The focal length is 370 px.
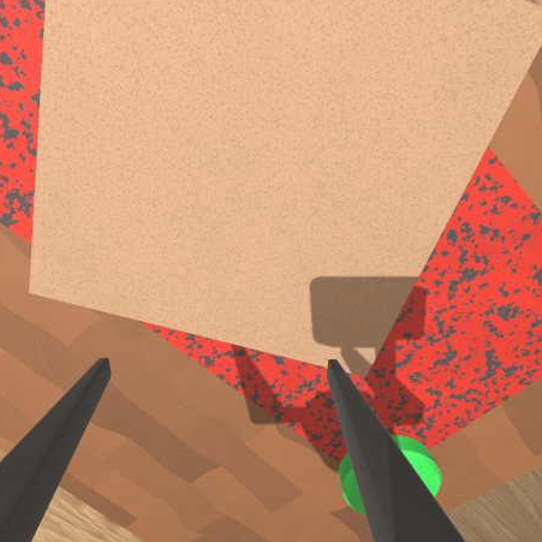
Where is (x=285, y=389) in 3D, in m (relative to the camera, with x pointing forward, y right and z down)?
(0.315, 0.012, 0.103)

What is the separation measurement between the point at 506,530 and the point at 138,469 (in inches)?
89.30

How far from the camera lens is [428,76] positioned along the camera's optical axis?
0.175 meters

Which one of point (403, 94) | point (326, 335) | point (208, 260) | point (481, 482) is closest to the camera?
point (403, 94)

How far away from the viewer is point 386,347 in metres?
0.304

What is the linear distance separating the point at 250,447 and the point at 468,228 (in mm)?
259

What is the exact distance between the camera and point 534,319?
11.87 inches

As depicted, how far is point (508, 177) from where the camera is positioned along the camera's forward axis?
10.15 inches

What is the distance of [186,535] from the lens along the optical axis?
385 mm

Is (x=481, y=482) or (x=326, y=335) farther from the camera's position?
(x=481, y=482)

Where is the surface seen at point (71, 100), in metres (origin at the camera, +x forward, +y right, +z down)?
(0.168, -0.093, -0.079)

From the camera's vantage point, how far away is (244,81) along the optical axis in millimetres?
171

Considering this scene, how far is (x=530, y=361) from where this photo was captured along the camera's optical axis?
31.7cm

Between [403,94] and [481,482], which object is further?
[481,482]

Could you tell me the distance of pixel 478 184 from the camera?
0.847 ft

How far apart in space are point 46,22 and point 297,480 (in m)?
0.392

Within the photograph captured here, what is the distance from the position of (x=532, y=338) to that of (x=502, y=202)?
12.1 centimetres

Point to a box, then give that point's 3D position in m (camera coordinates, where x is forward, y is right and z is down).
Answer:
(263,135), at (0.180, -0.004, -0.065)
